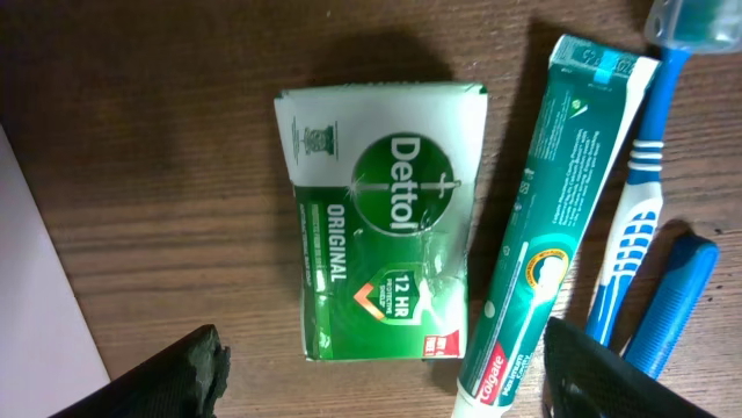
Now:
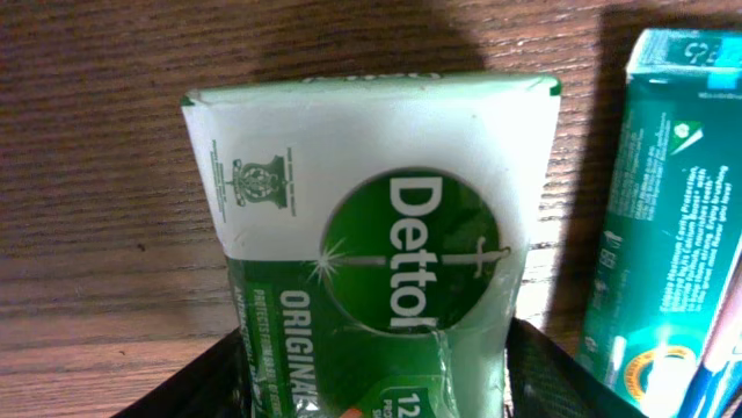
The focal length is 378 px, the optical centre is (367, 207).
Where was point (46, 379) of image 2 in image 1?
[152, 294]
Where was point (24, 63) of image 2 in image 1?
[165, 76]
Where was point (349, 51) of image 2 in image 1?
[367, 68]
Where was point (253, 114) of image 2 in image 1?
[320, 103]
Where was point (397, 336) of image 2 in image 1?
[395, 235]
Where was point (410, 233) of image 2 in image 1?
[402, 170]
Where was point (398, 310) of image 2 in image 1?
[395, 218]
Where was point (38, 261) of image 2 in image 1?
[157, 207]
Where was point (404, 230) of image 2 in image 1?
[399, 168]
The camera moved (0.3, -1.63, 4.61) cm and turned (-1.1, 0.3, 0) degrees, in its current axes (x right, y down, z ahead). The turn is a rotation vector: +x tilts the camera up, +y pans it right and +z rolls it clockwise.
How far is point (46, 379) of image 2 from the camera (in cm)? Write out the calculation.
Match in image 1: (152, 294)
Lens distortion: small
With the camera's turn undone = (152, 294) rotated by (1.1, -0.3, 0) degrees = (150, 287)
Disparity in x = 150 − 46 = 104 px
Pixels from centre = 150 − 367 = -217 px
Depth = (focal length × move right − pixels from centre × move ahead) ÷ disparity = (378 × 0.3 − (-217) × 4.61) ÷ 104 = (113.4 − (-1000.37)) ÷ 104 = 1113.77 ÷ 104 = 10.7 cm
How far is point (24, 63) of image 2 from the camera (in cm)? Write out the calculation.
Match in image 1: (165, 76)
Lens distortion: small
With the camera's turn undone = (165, 76) rotated by (1.1, -0.3, 0) degrees = (161, 67)
Disparity in x = 161 − 24 = 137 px
Pixels from centre = 161 − 367 = -206 px
Depth = (focal length × move right − pixels from centre × move ahead) ÷ disparity = (378 × 0.3 − (-206) × 4.61) ÷ 137 = (113.4 − (-949.66)) ÷ 137 = 1063.06 ÷ 137 = 7.8 cm
